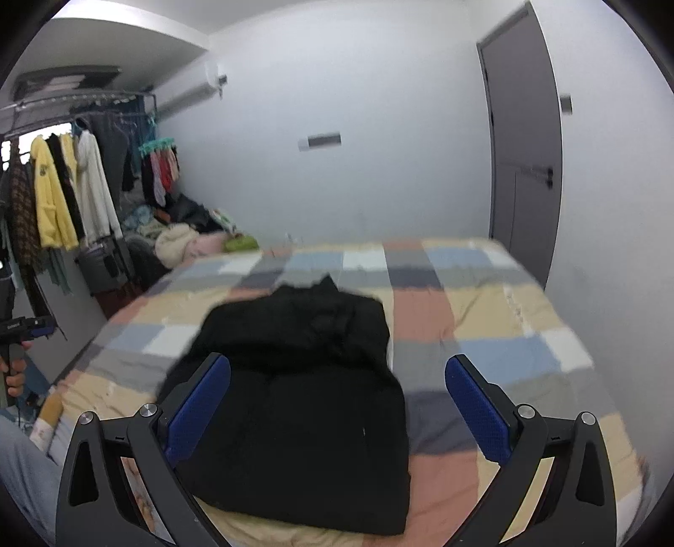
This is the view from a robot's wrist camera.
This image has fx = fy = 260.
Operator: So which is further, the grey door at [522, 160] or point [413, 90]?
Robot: point [413, 90]
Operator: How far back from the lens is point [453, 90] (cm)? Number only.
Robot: 143.2
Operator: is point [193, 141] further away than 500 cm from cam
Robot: No
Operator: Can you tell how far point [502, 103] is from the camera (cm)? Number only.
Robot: 121.7
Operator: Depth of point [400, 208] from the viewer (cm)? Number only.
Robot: 198.4
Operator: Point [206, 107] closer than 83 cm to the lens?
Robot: No
